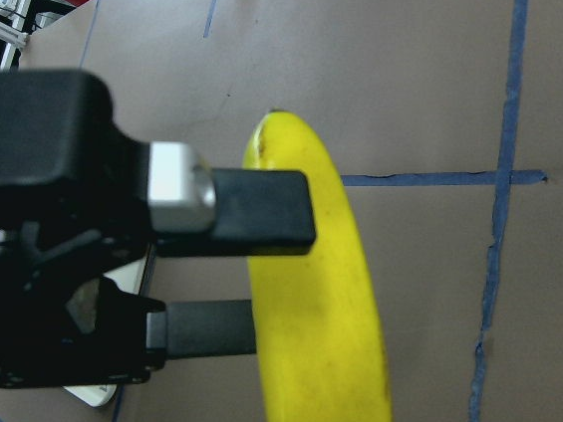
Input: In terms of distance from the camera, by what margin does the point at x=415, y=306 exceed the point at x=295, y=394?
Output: 8.3 inches more distance.
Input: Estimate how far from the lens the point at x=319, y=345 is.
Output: 4.9 inches, roughly.
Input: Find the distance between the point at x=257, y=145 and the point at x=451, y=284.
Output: Roughly 8.7 inches in a straight line.
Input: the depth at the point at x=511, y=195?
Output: Depth: 12.2 inches.
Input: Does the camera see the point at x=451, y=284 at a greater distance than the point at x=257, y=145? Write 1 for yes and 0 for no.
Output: 1
